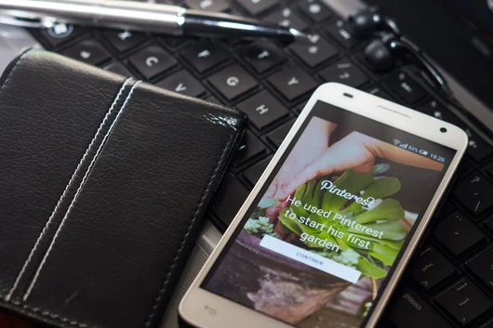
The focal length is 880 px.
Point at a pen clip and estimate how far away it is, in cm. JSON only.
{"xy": [8, 18], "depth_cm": 33.8}
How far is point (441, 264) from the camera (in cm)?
28.5
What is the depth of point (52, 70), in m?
0.30
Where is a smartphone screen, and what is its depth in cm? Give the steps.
Position in the image: (331, 224)
Edges: (262, 313), (411, 122)
Apparent size = √((411 − 262)² + (313 − 122)²) = 242 px
Physical size ≈ 7.8 cm
Distance from the camera = focal length × physical size / apparent size = 880 × 7.8 / 242 = 28.4 cm
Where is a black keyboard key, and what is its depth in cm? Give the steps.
Position in the image: (464, 302)
Edges: (439, 295), (491, 308)
Apparent size = √((491 − 439)² + (308 − 295)²) = 54 px
Physical size ≈ 1.7 cm
Distance from the camera = focal length × physical size / apparent size = 880 × 1.7 / 54 = 27.7 cm
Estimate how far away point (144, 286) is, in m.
0.27
